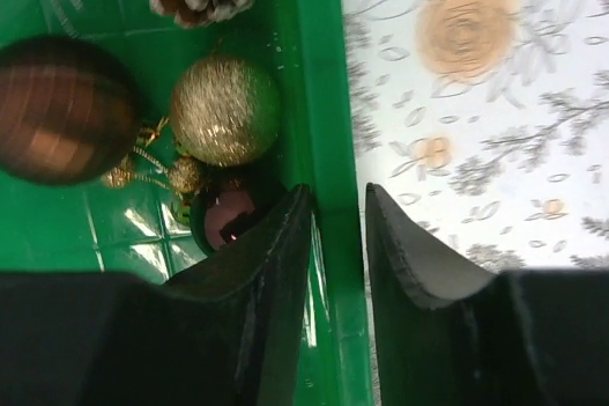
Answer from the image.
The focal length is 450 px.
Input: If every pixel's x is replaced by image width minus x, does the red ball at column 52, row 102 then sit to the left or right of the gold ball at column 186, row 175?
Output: right
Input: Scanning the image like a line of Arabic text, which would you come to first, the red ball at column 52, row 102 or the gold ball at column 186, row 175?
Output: the gold ball
